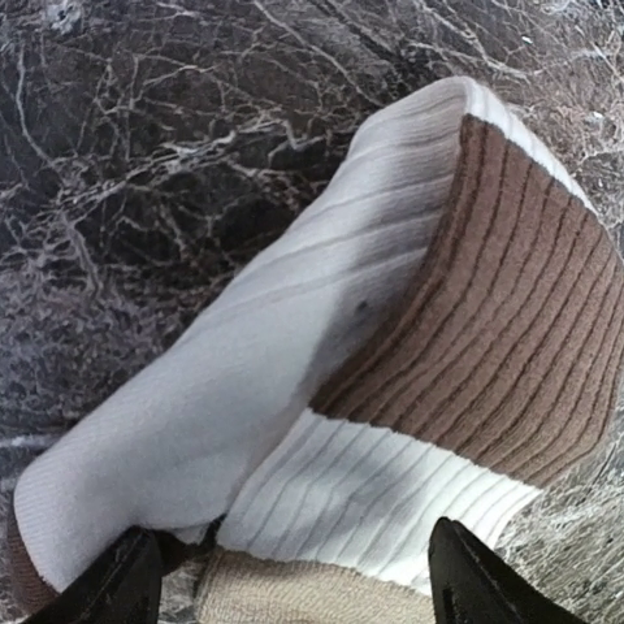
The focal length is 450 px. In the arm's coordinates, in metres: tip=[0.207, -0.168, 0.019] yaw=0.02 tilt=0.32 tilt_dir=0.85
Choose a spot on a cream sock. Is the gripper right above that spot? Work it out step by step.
Cream sock: pixel (271, 351)
Where the gripper would land: (294, 545)
Gap right in the picture ≈ -0.005 m
Gap up in the picture ≈ 0.048 m
Picture right, in the arm's axes = (cos(yaw), sin(yaw)) = (cos(0.02), sin(0.02)) = (1.000, 0.020)
Picture up, in the arm's axes = (-sin(yaw), cos(yaw)) = (-0.020, 1.000)
Move = gap right · picture right + gap up · picture up = -0.005 · (1.000, 0.020) + 0.048 · (-0.020, 1.000) = (-0.006, 0.048) m
New position = tip + move = (0.207, -0.168) + (-0.006, 0.048) = (0.201, -0.120) m
Distance to move = √((-0.006)² + 0.048²) = 0.048 m
Lined up (within 0.02 m)? 0.048 ≥ 0.02, so no
